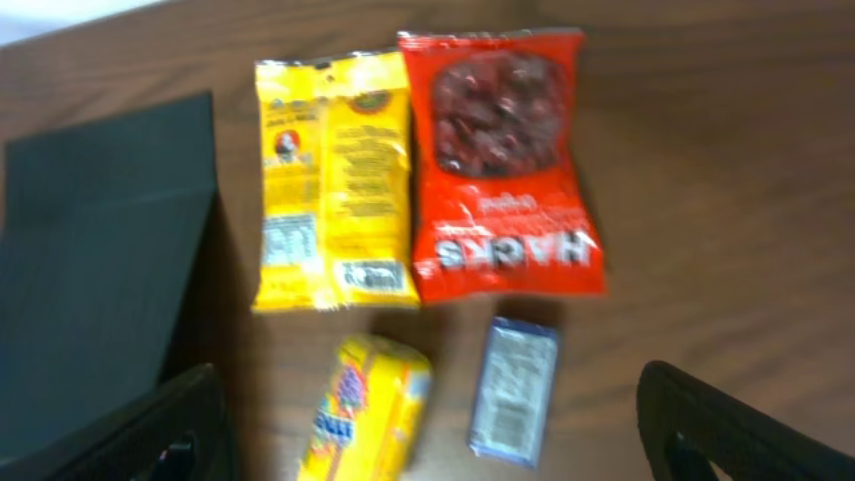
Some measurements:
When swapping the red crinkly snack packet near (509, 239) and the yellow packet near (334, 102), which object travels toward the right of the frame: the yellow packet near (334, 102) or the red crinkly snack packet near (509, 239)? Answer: The yellow packet
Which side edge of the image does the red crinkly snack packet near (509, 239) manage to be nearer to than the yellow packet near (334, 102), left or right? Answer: Right
